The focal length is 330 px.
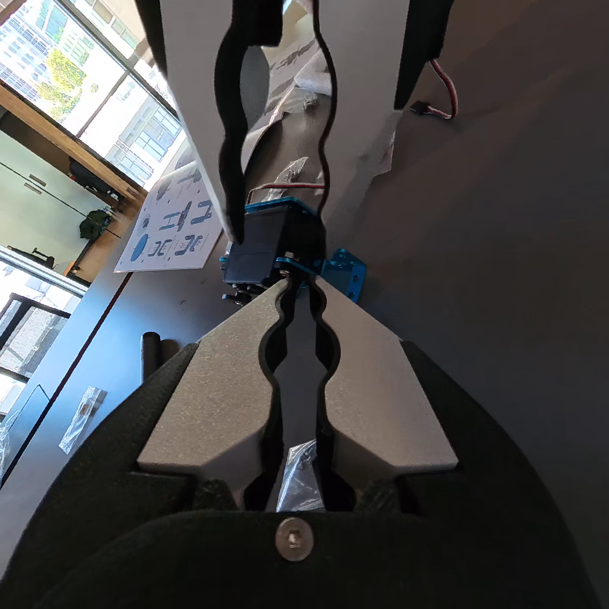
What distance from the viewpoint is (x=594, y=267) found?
12.2cm

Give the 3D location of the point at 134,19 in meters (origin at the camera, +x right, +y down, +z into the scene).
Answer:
(-1.695, -2.820, 3.332)

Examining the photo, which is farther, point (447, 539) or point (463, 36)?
point (463, 36)

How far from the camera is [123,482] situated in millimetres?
61

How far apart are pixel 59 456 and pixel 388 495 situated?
0.385m

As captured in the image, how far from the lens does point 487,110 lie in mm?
194

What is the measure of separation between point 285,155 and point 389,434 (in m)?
0.321

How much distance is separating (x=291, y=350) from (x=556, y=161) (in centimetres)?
16.1

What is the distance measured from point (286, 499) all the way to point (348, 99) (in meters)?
0.162

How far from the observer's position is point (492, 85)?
20.2 cm

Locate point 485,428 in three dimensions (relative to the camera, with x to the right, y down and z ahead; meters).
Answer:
(0.039, 0.027, 0.070)

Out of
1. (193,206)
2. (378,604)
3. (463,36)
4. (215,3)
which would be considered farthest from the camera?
(193,206)

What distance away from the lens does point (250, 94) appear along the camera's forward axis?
0.469ft

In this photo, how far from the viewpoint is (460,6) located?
0.269 meters

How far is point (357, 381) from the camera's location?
0.082 meters

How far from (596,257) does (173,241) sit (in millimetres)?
403

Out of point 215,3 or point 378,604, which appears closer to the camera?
point 378,604

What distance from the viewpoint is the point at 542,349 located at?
0.391ft

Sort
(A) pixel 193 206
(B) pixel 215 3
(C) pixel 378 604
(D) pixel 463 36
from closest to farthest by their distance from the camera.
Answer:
(C) pixel 378 604
(B) pixel 215 3
(D) pixel 463 36
(A) pixel 193 206

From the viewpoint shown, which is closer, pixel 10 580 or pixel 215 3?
pixel 10 580

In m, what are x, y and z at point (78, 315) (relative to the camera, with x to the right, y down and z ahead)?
(-0.367, 0.021, 0.533)

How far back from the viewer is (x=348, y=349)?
0.093 metres

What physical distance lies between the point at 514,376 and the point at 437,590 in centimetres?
9.7
